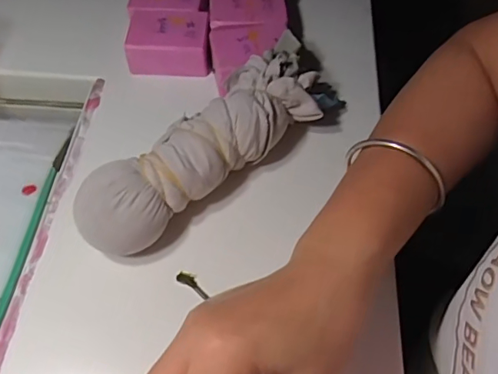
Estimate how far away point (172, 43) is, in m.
0.444
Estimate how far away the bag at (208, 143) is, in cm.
38.8
